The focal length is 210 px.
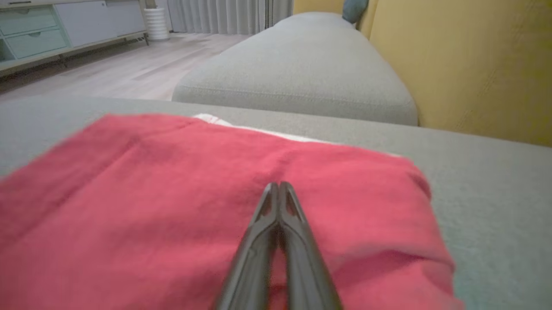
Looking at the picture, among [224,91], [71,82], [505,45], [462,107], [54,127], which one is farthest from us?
[71,82]

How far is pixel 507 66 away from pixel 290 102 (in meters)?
0.336

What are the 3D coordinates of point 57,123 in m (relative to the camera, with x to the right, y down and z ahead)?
(-0.259, -0.058, 0.241)

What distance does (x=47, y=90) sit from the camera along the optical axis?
1.374 m

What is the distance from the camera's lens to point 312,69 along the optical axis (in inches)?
18.56

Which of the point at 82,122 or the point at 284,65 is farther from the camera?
the point at 284,65

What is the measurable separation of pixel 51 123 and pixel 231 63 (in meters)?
0.367

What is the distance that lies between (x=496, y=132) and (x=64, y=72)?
263.1 centimetres

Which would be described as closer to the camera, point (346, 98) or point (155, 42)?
point (346, 98)

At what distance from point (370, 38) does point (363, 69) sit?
80.7cm

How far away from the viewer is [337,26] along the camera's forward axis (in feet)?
3.874

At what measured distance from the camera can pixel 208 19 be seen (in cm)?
314.8

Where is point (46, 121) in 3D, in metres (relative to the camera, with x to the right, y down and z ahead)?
(-0.280, -0.063, 0.247)

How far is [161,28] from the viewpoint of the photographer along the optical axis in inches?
104.58

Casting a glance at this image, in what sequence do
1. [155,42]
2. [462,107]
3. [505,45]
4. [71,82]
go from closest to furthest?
[505,45]
[462,107]
[71,82]
[155,42]

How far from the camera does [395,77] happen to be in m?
0.521

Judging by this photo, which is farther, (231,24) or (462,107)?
(231,24)

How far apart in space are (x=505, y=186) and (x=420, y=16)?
58.2cm

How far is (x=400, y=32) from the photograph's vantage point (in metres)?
0.652

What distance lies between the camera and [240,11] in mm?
3002

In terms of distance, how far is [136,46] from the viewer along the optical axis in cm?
247.8

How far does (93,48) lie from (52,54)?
913 mm

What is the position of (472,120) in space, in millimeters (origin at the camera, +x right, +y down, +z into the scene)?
(328, -86, 345)
